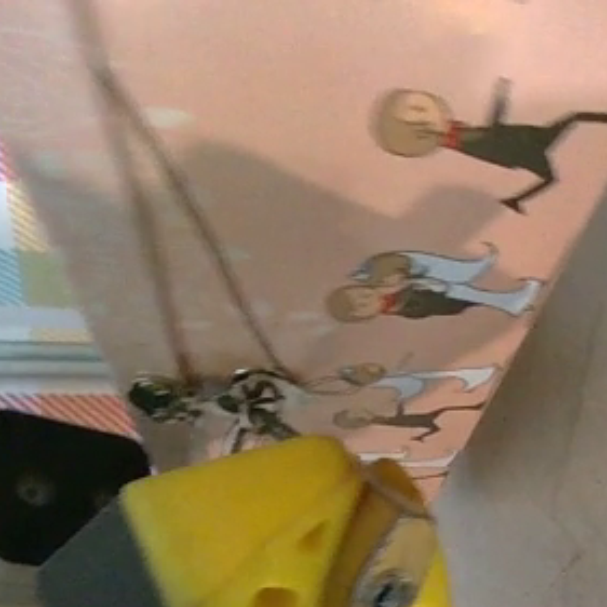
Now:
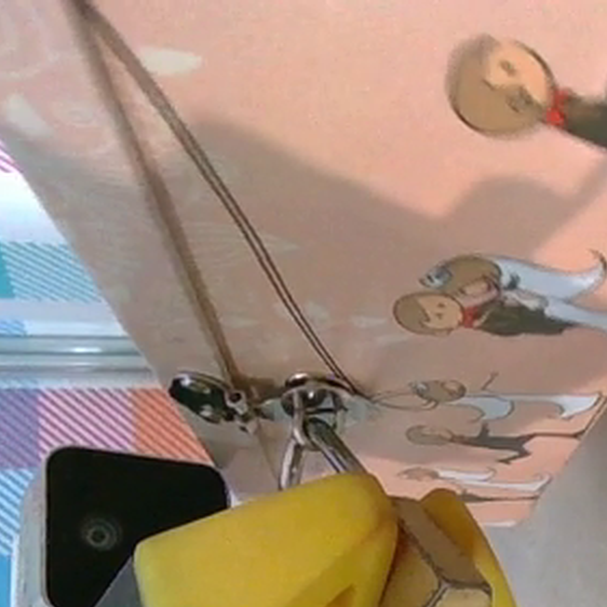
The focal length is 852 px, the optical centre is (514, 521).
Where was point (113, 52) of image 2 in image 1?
moved
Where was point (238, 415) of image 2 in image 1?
moved
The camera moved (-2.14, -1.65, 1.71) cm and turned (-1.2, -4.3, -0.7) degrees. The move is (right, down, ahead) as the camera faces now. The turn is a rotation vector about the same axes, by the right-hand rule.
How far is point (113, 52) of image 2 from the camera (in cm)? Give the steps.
Match in image 1: it moved, so can't triangulate
Depth by eye: about 7.5 cm
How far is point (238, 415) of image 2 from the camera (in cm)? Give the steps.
Match in image 1: it moved, so can't triangulate
Depth by eye: about 15.3 cm
